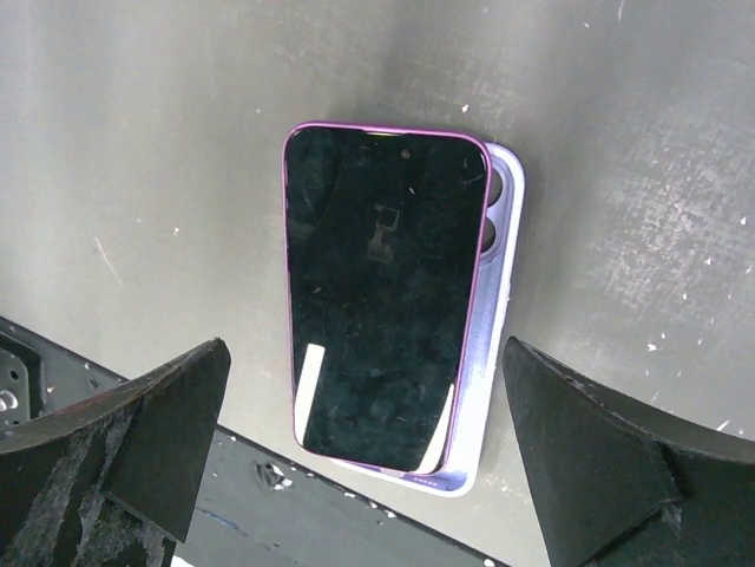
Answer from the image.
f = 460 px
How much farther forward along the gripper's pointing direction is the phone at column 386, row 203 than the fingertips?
Looks like 4.1cm.

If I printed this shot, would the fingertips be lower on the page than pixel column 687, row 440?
No.

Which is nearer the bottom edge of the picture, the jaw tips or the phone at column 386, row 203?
The jaw tips are closer to the bottom edge than the phone at column 386, row 203.

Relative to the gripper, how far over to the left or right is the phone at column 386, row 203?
Around 0.7cm right.

